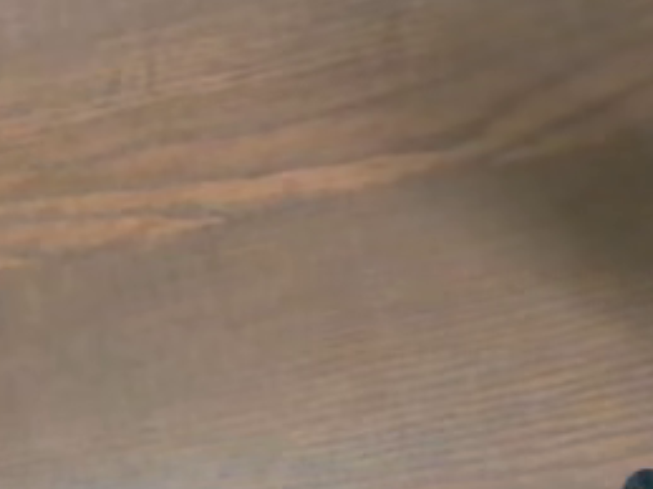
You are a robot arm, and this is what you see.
How far away does the spot at pixel (311, 6) sit from the point where this was shot? Answer in a sentence.
Answer:
The spot at pixel (311, 6) has a depth from the camera of 46.2 centimetres.
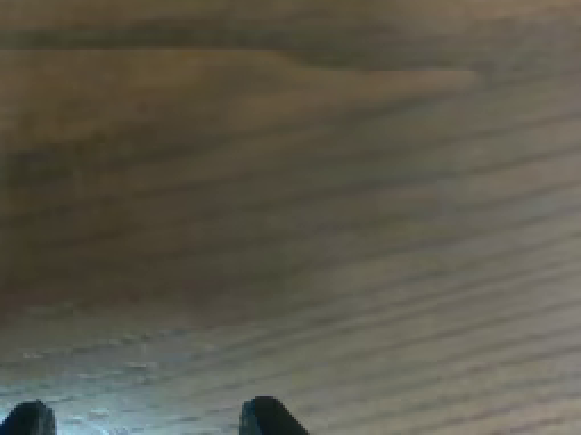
How far away does the spot at pixel (167, 351) sit from the point where this was shot? Answer in a sentence.
Answer:
The spot at pixel (167, 351) has a depth from the camera of 12.3 centimetres.
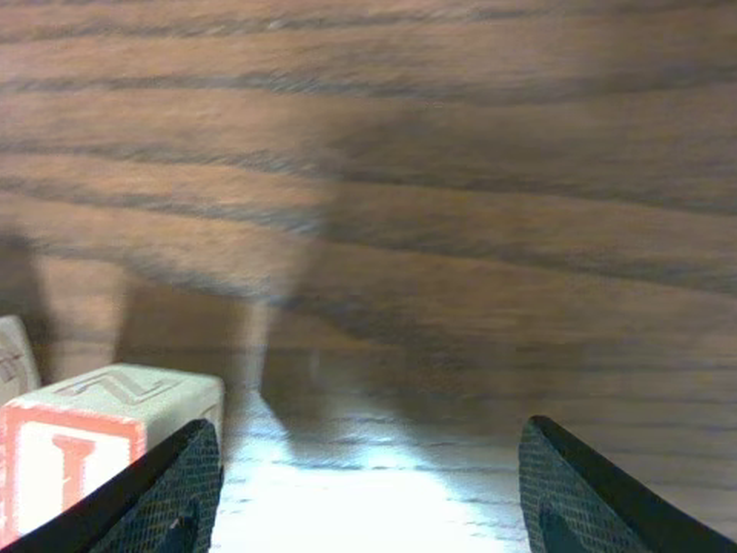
How far away does the spot at pixel (223, 160) sit from the point where this was shot? Answer in a sentence.
Answer:
The spot at pixel (223, 160) has a depth from the camera of 11.3 centimetres.
